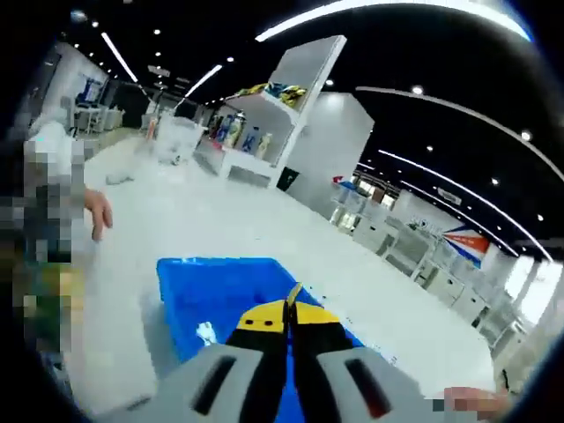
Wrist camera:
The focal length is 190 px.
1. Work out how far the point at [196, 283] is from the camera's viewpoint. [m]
0.192 metres.
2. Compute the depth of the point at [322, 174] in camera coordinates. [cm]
292.4 centimetres.
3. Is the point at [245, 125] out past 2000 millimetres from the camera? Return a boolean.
False
